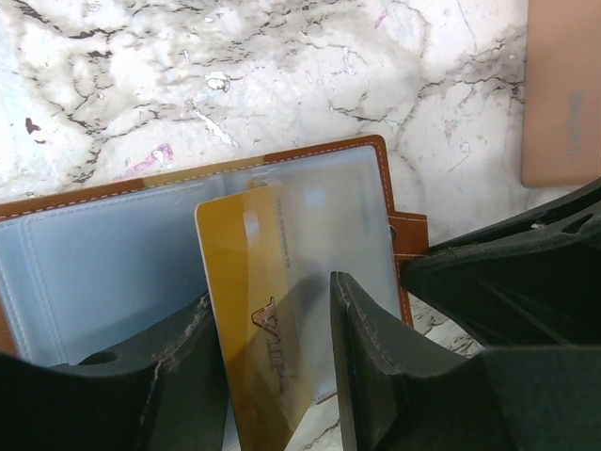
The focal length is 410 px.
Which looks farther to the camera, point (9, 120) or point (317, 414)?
point (317, 414)

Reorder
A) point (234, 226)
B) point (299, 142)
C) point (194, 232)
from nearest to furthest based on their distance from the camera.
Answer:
point (234, 226) < point (194, 232) < point (299, 142)

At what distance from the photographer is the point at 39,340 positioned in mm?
116

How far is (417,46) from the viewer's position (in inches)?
7.52

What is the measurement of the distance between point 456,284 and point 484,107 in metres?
0.107

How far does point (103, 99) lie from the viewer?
0.435ft

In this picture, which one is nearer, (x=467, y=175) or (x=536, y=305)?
(x=536, y=305)

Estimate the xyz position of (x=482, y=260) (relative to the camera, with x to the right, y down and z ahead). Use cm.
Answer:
(6.7, 1.3, 14.8)

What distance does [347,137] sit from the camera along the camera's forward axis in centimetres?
17.6

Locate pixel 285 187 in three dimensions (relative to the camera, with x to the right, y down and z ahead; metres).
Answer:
(-0.005, -0.013, 0.141)

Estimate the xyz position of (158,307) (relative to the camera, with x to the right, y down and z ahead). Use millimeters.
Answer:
(-45, 26, 129)

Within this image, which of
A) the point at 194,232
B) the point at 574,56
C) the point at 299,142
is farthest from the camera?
the point at 574,56

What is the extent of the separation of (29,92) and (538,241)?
164mm

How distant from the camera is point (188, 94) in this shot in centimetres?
14.5

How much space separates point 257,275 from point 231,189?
0.037m

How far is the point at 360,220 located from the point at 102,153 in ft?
0.314

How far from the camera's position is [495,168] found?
0.220 m

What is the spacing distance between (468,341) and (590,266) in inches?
4.22

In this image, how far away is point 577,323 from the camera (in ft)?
0.434

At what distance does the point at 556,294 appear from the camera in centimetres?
13.4

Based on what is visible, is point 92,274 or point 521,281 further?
point 521,281

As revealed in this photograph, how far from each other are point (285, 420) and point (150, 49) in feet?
0.422

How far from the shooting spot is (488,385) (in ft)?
0.106
